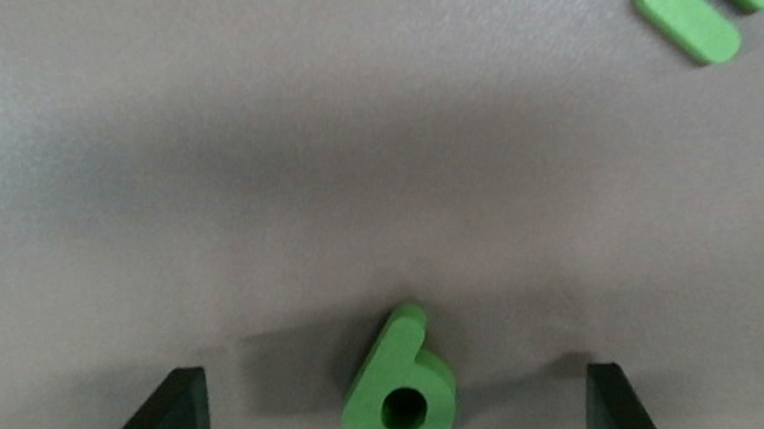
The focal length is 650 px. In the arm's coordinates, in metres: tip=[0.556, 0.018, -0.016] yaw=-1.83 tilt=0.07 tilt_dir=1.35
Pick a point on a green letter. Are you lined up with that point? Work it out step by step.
Green letter: pixel (398, 388)
Going straight down, the gripper lands at: (398, 376)
Error right in the picture ≈ 0.001 m
Error up in the picture ≈ 0.001 m
Picture right, in the arm's axes = (cos(yaw), sin(yaw)) = (cos(-1.83), sin(-1.83)) = (-0.256, -0.967)
Picture up, in the arm's axes = (-sin(yaw), cos(yaw)) = (0.967, -0.256)
Move = error right × picture right + error up × picture up = 0.001 × (-0.256, -0.967) + 0.001 × (0.967, -0.256) = (0.001, -0.001) m
Target = tip + move = (0.556, 0.018) + (0.001, -0.001) = (0.557, 0.017) m
Length of the move = √(0.001² + (-0.001)²) = 0.001 m
Lined up (within 0.02 m)? 0.001 < 0.02, so yes
